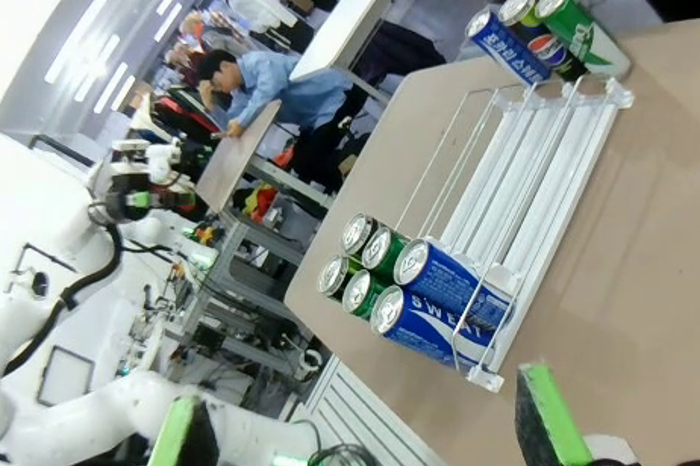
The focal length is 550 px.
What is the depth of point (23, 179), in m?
3.33
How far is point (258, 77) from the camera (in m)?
2.65
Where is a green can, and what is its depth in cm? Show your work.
Pixel: (381, 253)
Edges: (374, 272), (395, 231)
Size in pixels = √((395 - 374)² + (272 - 231)²) = 46 px
True size ≈ 5.2 cm
Depth = focal length × true size / size in pixels = 550 × 5.2 / 46 = 62.2 cm
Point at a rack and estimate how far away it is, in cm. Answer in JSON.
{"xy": [502, 208], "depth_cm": 70.3}
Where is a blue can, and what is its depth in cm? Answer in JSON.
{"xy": [485, 29], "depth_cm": 71.3}
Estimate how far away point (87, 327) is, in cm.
253.2
